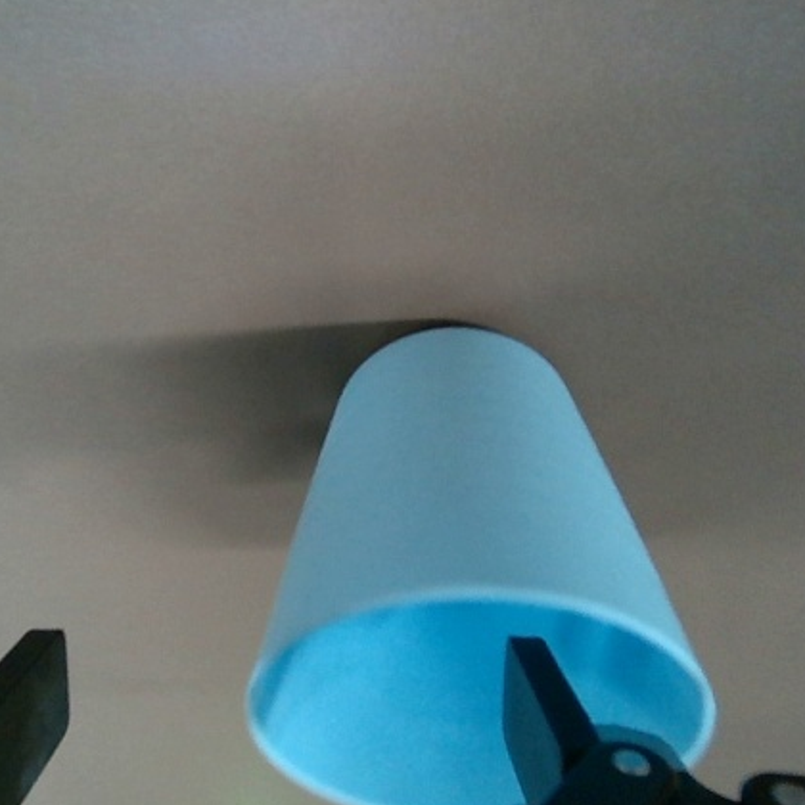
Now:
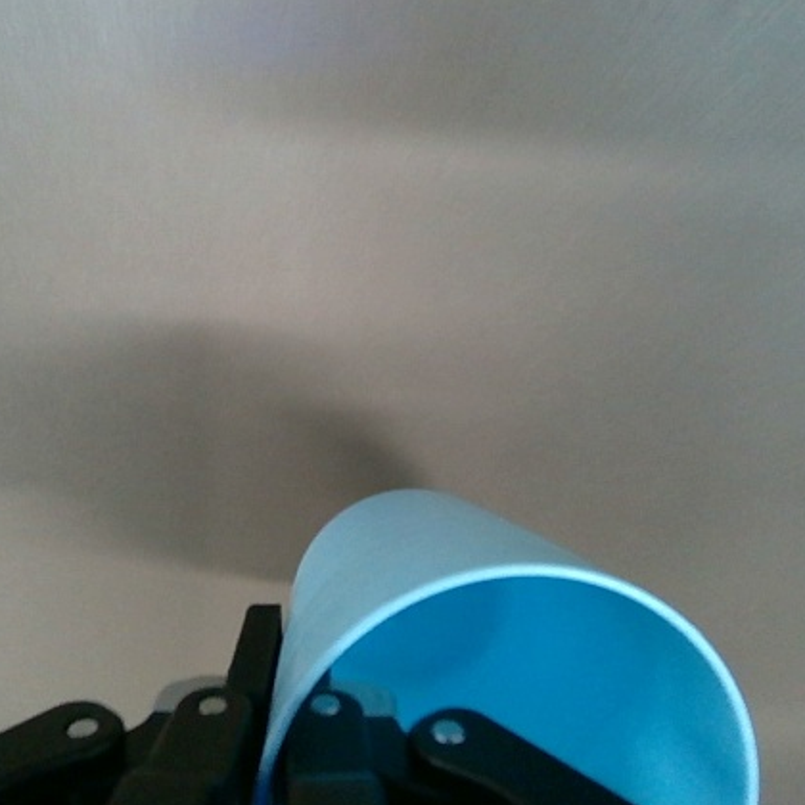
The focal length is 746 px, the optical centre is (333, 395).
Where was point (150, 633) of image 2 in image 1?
[298, 492]
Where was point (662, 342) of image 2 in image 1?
out of view
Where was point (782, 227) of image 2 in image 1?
out of view
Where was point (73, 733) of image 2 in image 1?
on the gripper
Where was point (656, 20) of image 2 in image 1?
out of view
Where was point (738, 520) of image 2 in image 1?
out of view
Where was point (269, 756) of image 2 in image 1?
on the gripper
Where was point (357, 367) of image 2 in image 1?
[522, 101]
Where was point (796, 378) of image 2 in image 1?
out of view
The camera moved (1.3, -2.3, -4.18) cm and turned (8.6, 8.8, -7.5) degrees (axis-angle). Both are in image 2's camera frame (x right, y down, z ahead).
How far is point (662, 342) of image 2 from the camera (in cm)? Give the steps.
Match in image 1: out of view, so can't triangulate
Depth ≈ 19.0 cm
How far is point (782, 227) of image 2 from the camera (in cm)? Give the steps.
Match in image 1: out of view, so can't triangulate
Depth ≈ 17.5 cm
